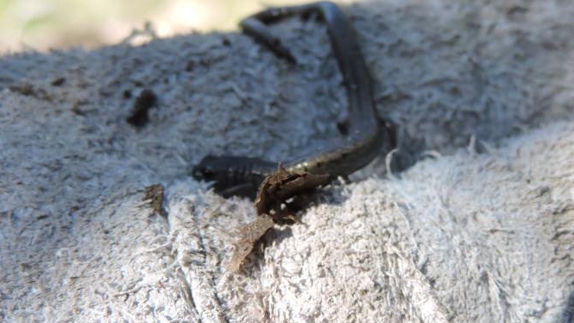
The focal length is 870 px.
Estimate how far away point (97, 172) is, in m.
0.132
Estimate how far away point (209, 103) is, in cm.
14.6
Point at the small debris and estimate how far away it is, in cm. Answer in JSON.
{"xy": [249, 240], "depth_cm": 12.5}
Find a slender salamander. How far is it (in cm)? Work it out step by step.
Position in the image: (358, 108)
Endpoints: (253, 196), (351, 25)
Apparent span = √((351 − 253)² + (196 − 25)²) = 197 px
True span ≈ 3.4 cm
Depth = focal length × true span / apparent span = 870 × 3.4 / 197 = 15.0 cm
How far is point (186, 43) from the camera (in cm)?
15.1
